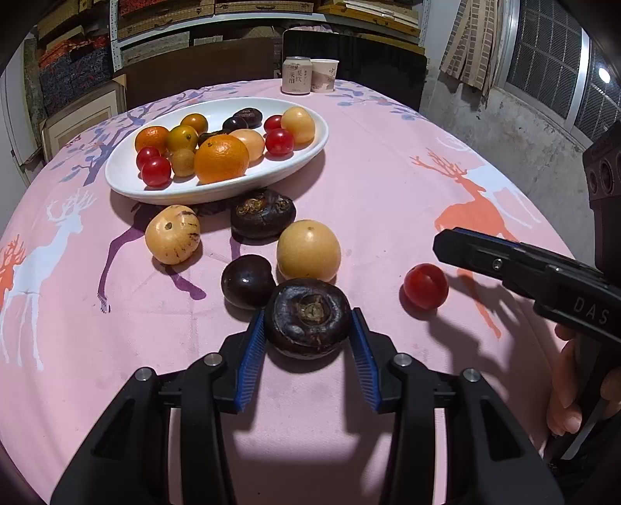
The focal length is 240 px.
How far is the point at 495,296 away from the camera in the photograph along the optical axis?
0.153 metres

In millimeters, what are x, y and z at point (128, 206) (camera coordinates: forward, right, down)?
(185, -178, -50)

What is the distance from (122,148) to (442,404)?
35.8cm

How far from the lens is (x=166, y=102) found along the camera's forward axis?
41.2cm

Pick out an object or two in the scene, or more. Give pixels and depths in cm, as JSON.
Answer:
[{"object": "paper cup", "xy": [324, 75], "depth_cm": 42.9}, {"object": "dark plum", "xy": [247, 282], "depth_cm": 12.3}, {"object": "red cherry tomato", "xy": [426, 286], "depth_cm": 12.8}, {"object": "white oval plate", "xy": [124, 175], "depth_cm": 19.2}, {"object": "drink can", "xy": [297, 75], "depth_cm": 40.2}]

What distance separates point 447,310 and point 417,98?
5.846ft

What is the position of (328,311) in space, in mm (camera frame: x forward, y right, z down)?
(109, 10, 26)

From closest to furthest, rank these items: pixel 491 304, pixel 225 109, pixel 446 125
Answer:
pixel 491 304
pixel 225 109
pixel 446 125

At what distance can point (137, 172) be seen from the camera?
8.18 inches

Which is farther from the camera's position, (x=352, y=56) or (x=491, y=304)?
(x=352, y=56)

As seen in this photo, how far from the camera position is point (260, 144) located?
0.213 metres

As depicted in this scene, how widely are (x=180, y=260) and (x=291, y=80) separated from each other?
470 millimetres

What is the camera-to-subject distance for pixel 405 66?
1.110 m

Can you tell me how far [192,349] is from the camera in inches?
4.63

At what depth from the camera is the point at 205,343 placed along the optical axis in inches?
4.76

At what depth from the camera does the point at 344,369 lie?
0.391 feet

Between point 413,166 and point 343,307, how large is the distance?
0.237 metres
